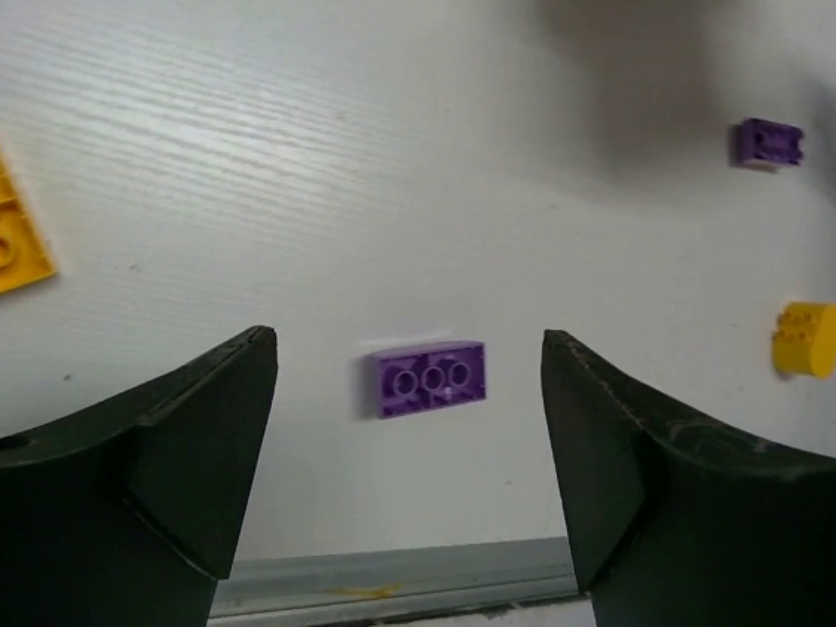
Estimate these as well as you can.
Which way in the frame, right or left, does the orange lego at (3,251) need to be nudged to align with the gripper? Answer: right
In image coordinates, must the purple lego at (426,378) move up or down to reach the orange lego at (3,251)? Answer: up
To get to the purple lego at (426,378) in this view, which way must the orange lego at (3,251) slide, left or right? Answer: right
Suppose the gripper extends 5.3 inches forward. Do the fingertips end up short of the point level with the purple lego at (426,378)? Return a boolean. Answer: false
